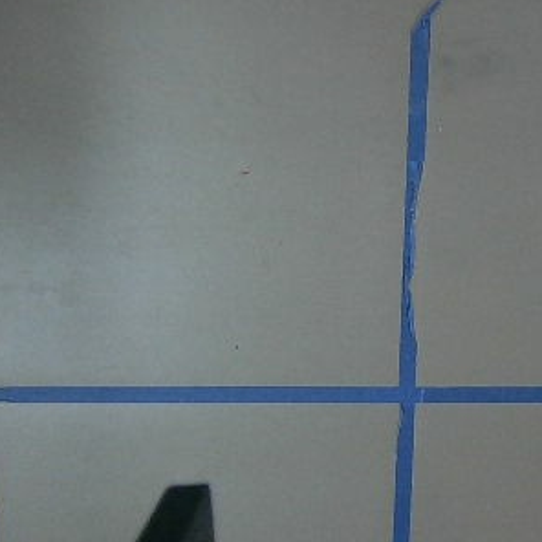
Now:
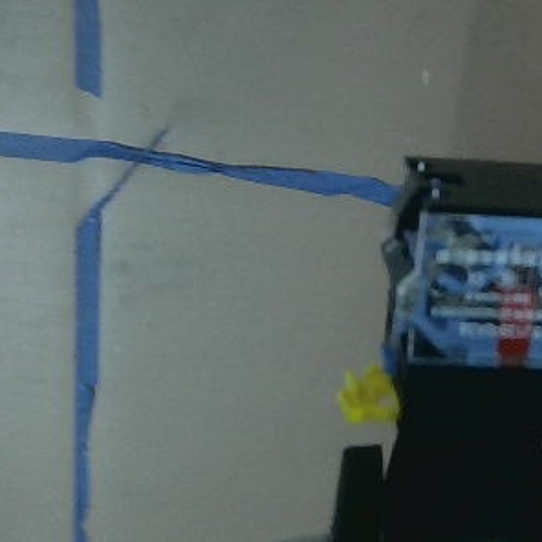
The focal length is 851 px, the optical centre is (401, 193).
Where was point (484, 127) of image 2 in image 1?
out of view
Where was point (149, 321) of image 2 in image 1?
[466, 104]
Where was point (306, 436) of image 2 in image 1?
out of view
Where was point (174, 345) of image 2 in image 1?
[485, 122]
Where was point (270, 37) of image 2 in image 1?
out of view
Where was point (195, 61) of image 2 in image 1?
out of view
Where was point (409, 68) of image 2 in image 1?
out of view
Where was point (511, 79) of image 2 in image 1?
out of view
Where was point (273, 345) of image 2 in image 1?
out of view
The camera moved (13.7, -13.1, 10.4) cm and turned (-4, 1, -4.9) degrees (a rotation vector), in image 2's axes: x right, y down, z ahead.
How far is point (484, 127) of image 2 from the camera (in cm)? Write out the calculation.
Match in image 1: out of view, so can't triangulate
Depth ≈ 33.5 cm
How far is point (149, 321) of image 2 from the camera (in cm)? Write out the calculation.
Match in image 1: (466, 104)
Lens distortion: small
Corrected for the turn = (466, 104) rotated by (4, -1, 4.9) degrees = (462, 49)
Parallax in x = 462 - 149 = 313 px
Pixels from centre = 462 - 401 = 61 px
Depth = (focal length · move right - pixels from centre · move ahead) / parallax = (851 · 13.7 - 61 · 10.4) / 313 = (11658.7 - 634.4) / 313 = 11024.3 / 313 = 35.2 cm
